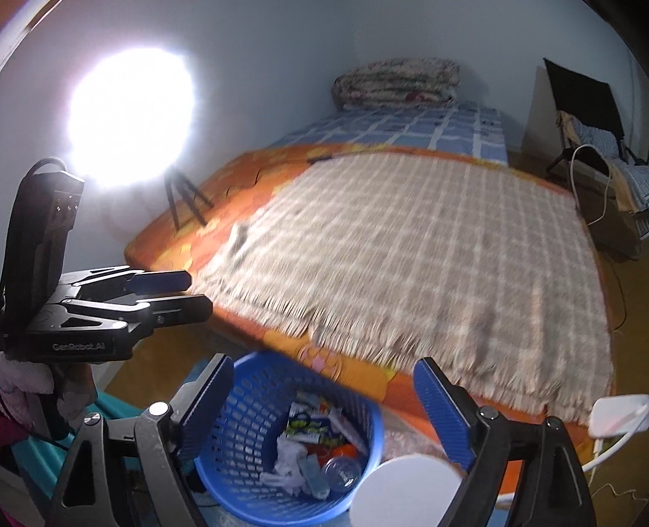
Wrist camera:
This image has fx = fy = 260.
Give me the depth of the spot at column 155, row 281. Answer in a sentence.
The distance between the camera and the spot at column 155, row 281 comes out to 183 millimetres.
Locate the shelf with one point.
I don't see any shelf in this image.
How far does the camera sit from the tripod? Answer in a sentence.
The tripod has a depth from the camera of 531 millimetres.
